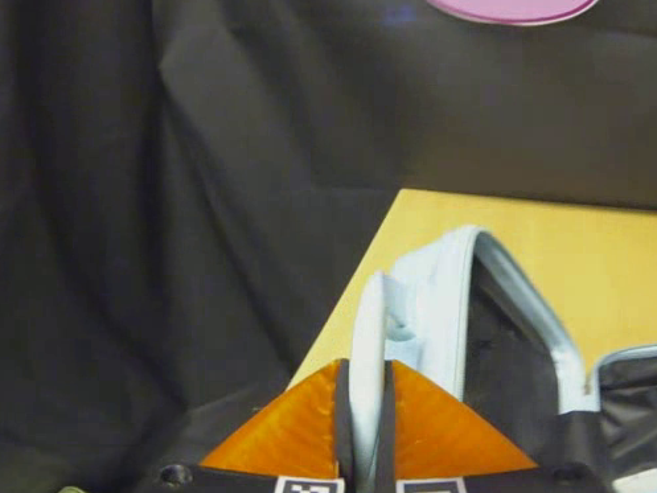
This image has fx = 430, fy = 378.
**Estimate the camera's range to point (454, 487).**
Roughly 69 mm

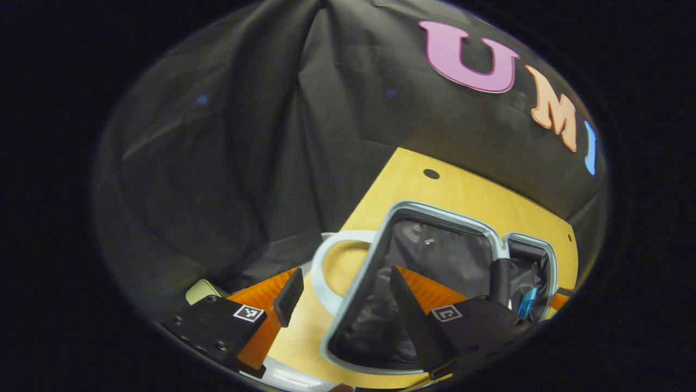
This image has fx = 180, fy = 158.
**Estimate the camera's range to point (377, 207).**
Roughly 370 mm

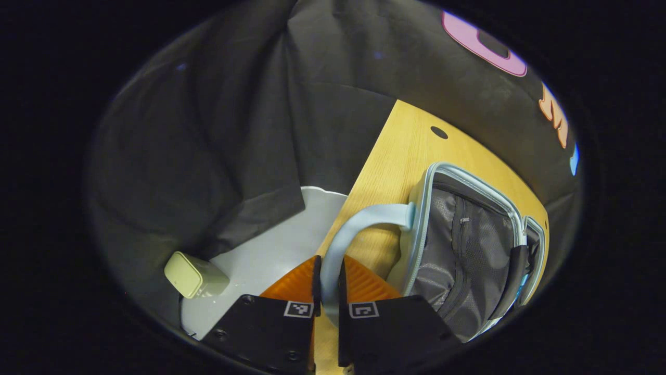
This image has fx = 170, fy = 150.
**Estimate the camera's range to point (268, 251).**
Roughly 729 mm

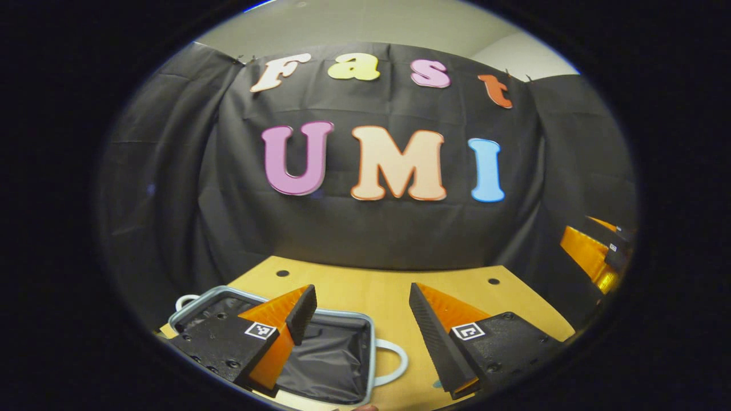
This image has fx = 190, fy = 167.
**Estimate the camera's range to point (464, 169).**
Roughly 624 mm

